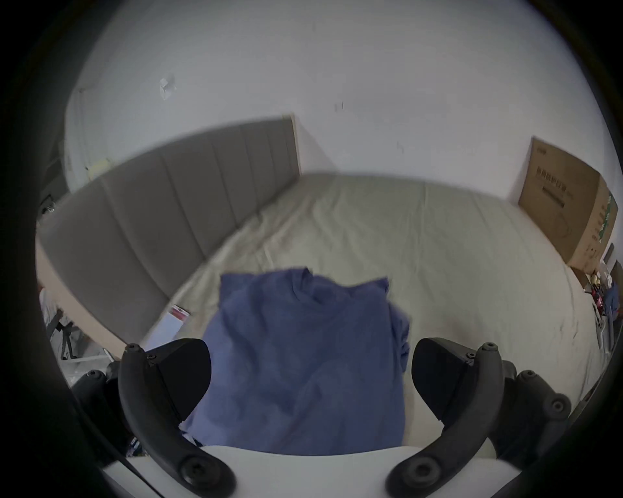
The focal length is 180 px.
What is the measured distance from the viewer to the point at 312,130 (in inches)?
35.15

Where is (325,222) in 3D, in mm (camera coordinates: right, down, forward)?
(42, -84, 557)

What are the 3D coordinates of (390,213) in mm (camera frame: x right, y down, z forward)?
(260, -120, 570)

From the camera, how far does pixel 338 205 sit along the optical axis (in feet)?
2.095

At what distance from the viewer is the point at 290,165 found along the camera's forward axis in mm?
893

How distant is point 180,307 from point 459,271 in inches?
25.94

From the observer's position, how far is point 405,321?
10.92 inches

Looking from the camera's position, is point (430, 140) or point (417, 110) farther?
point (430, 140)

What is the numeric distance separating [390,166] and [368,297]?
87.3cm

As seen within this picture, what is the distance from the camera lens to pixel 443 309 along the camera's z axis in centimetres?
28.5

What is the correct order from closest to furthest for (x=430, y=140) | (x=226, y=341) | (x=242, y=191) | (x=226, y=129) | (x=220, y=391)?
(x=220, y=391), (x=226, y=341), (x=226, y=129), (x=242, y=191), (x=430, y=140)

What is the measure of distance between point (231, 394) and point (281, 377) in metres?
0.082

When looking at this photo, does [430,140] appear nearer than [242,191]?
No

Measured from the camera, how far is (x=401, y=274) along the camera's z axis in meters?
0.367

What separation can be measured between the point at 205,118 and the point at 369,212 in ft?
4.266

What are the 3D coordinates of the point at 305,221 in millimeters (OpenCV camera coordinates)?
(-21, -89, 572)

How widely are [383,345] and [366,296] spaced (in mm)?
96

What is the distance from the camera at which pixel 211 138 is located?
40.4 cm

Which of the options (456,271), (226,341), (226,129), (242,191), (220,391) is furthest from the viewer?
(242,191)

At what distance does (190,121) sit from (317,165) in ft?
3.497

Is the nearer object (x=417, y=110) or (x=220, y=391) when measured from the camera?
(x=220, y=391)

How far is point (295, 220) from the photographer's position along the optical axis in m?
0.581

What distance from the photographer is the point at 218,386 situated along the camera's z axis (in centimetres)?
20.5
